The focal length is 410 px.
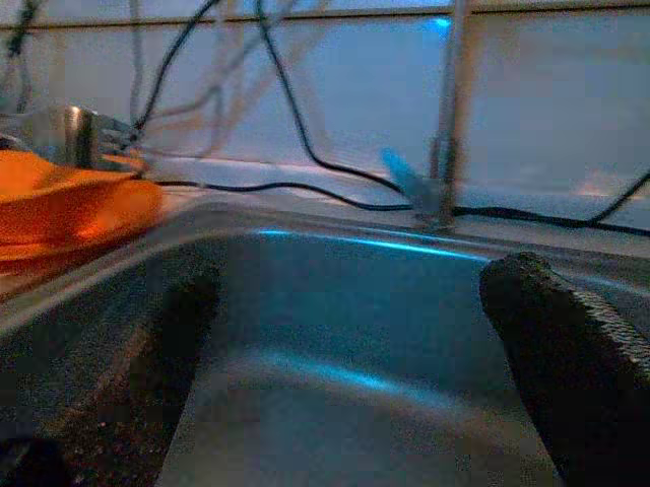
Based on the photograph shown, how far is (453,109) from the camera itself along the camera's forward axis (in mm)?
361

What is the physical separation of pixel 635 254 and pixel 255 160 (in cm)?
40.2

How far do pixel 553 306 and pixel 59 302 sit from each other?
0.313 meters

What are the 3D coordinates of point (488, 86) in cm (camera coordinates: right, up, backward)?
(15.5, 14.3, -38.7)

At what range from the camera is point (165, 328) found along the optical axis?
7.1 cm

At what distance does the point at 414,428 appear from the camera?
0.391m

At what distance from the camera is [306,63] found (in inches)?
16.70

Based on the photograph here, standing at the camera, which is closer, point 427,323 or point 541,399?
point 541,399

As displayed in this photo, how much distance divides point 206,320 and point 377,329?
331 millimetres

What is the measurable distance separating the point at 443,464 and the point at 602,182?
0.991 ft

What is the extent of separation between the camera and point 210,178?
1.704 feet

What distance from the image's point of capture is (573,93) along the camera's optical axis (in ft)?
1.206

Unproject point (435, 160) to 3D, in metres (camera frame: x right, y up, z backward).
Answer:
(0.104, 0.072, -0.385)

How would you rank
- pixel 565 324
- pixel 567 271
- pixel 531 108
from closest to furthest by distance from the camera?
1. pixel 565 324
2. pixel 567 271
3. pixel 531 108

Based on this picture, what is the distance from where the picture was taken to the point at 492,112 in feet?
1.297

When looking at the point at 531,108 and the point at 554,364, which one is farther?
the point at 531,108

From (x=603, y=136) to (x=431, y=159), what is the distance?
0.157 meters

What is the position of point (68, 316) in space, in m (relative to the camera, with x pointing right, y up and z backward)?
(-0.183, -0.056, -0.291)

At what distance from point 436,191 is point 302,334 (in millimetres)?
200

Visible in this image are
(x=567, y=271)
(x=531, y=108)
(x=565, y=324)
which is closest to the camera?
(x=565, y=324)

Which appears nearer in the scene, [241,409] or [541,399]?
[541,399]

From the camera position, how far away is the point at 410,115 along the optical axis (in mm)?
411

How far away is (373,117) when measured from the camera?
425mm
